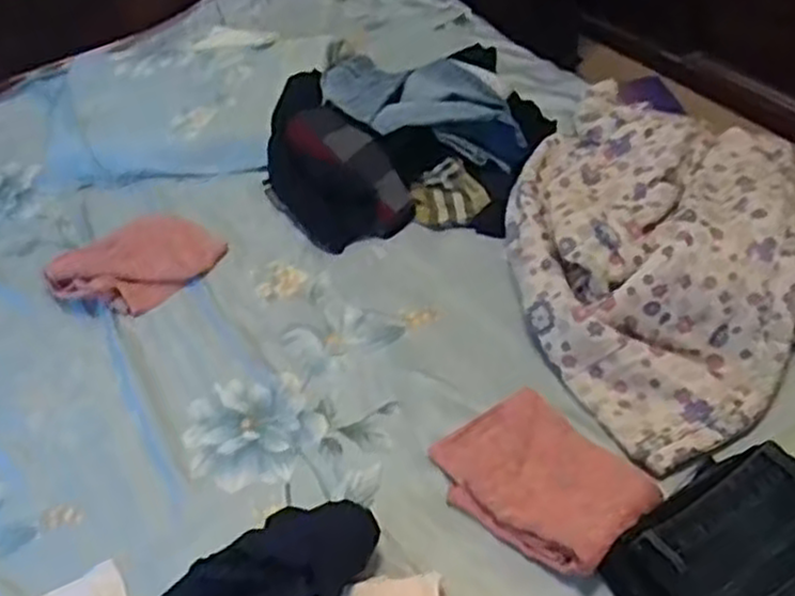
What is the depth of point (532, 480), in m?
0.965
